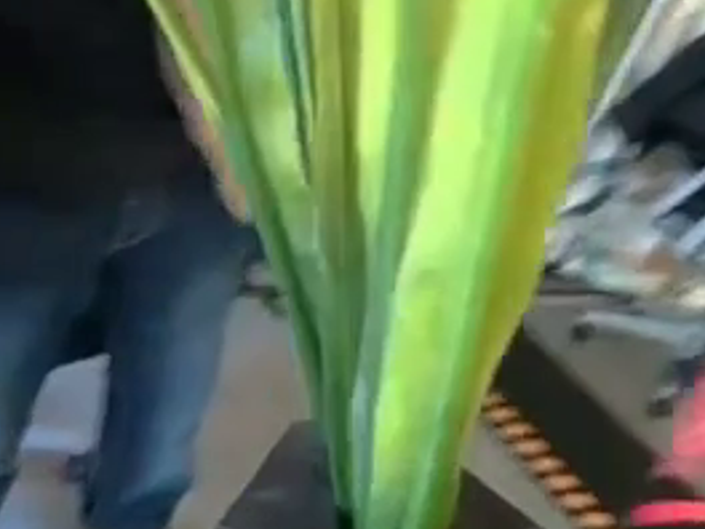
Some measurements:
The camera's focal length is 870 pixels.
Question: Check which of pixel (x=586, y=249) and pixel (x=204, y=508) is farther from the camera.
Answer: pixel (x=586, y=249)

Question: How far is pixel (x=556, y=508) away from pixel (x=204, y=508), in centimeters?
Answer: 95 cm

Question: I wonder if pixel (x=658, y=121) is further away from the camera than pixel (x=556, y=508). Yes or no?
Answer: yes

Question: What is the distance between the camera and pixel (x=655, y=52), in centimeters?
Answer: 303 cm

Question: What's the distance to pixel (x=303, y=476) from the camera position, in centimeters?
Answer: 8 cm

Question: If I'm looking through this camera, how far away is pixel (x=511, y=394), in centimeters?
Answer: 258 cm

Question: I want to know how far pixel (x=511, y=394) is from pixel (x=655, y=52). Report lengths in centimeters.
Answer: 128 cm

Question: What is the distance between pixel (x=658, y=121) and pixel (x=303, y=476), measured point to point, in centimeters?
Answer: 303 cm

